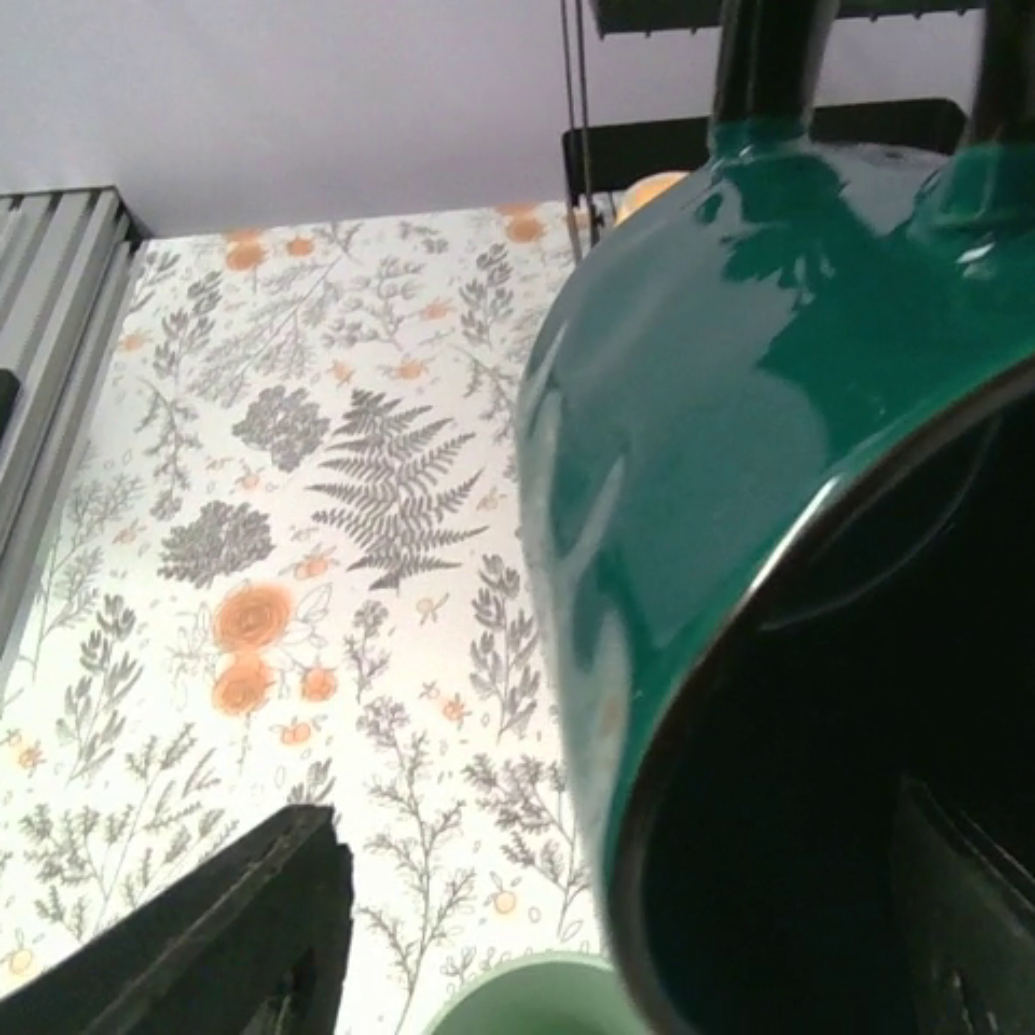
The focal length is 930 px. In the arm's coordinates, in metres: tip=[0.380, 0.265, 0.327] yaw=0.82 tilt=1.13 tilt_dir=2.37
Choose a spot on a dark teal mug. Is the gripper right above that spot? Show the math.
Dark teal mug: pixel (1027, 468)
Spot straight below the gripper: (641, 854)
Error right in the picture ~ 0.053 m
Error up in the picture ~ 0.053 m
Picture right, in the arm's axes = (cos(yaw), sin(yaw)) = (cos(0.82), sin(0.82)) = (0.682, 0.731)
Picture up, in the arm's axes = (-sin(yaw), cos(yaw)) = (-0.731, 0.682)
Move = error right * picture right + error up * picture up = 0.053 * (0.682, 0.731) + 0.053 * (-0.731, 0.682) = (-0.003, 0.075) m
Target = tip + move = (0.380, 0.265) + (-0.003, 0.075) = (0.377, 0.340) m
Length of the move = sqrt((-0.003)**2 + 0.075**2) = 0.075 m
Lined up (within 0.02 m)? 0.075 >= 0.02, so no
